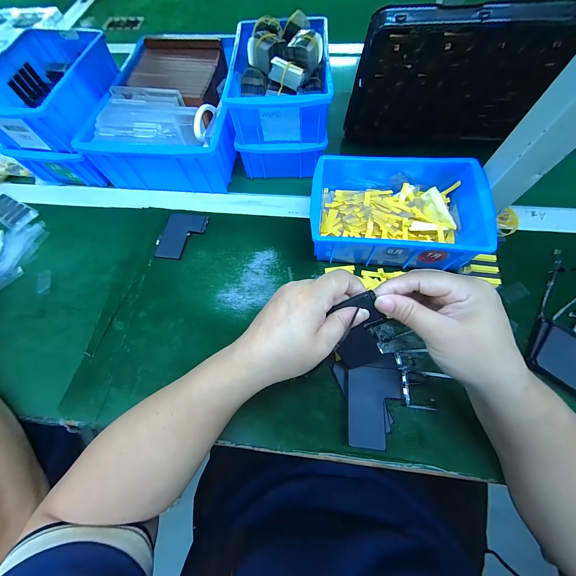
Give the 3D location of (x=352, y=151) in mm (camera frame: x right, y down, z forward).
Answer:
(130, -274, 486)

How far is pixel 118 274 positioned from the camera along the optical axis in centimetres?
33.8

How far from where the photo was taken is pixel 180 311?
0.312m

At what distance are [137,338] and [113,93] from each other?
37.2 cm

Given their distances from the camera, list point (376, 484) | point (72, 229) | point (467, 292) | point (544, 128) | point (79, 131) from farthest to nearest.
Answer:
point (72, 229), point (79, 131), point (376, 484), point (544, 128), point (467, 292)

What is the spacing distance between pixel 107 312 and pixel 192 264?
4.78 inches

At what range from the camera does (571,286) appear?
11.23 inches

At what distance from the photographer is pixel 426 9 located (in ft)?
0.637

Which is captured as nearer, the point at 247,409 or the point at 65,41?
the point at 247,409

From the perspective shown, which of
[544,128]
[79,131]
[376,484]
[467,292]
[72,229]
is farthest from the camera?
[72,229]

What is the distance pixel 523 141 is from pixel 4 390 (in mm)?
622

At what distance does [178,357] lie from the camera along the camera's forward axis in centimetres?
28.9

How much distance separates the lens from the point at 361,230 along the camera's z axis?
31.9cm

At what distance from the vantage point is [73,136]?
0.341 m

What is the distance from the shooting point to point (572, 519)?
0.178 meters

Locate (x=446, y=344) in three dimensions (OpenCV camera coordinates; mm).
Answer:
(113, 40, 173)

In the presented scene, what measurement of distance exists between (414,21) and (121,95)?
0.400m

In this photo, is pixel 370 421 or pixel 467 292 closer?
pixel 467 292

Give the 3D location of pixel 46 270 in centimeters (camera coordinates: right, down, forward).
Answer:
(-34.6, -2.6, 34.8)

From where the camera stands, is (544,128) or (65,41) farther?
(65,41)

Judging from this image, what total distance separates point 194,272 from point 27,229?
29.1 cm

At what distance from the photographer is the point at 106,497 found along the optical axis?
18.3 cm

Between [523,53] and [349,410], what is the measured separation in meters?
0.382
